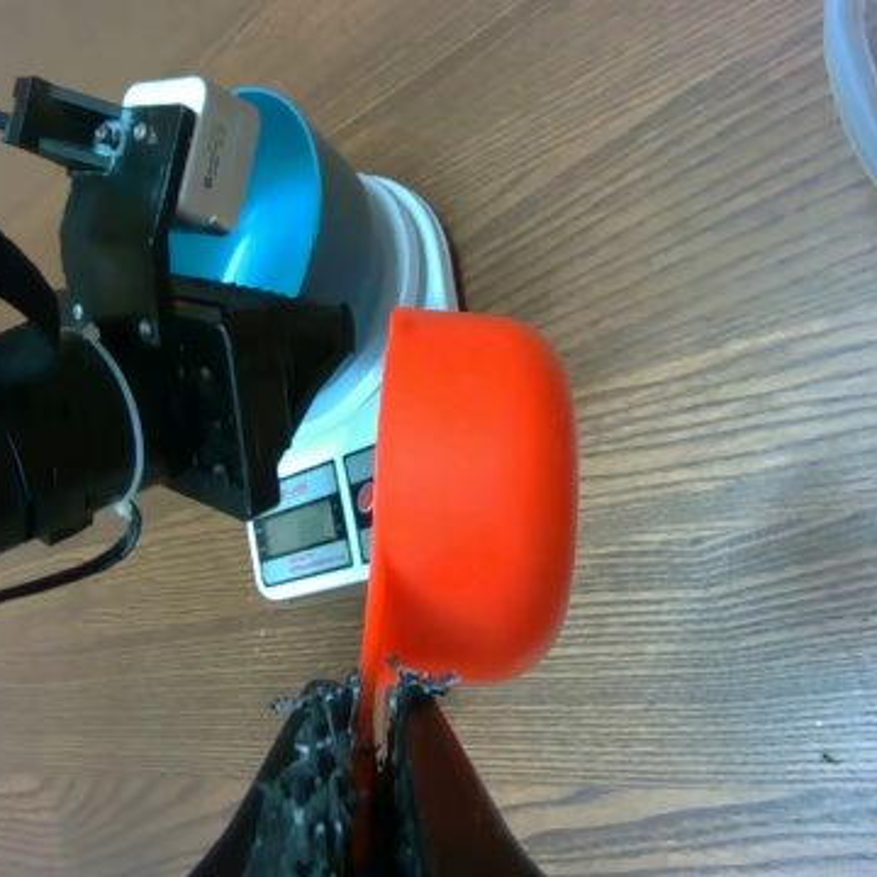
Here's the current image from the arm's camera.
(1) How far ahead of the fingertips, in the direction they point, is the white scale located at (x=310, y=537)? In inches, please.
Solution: 11.1 inches
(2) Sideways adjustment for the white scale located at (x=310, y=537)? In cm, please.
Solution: 4.2 centimetres to the left
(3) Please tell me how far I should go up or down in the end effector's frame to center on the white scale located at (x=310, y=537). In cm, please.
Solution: 14.9 centimetres down
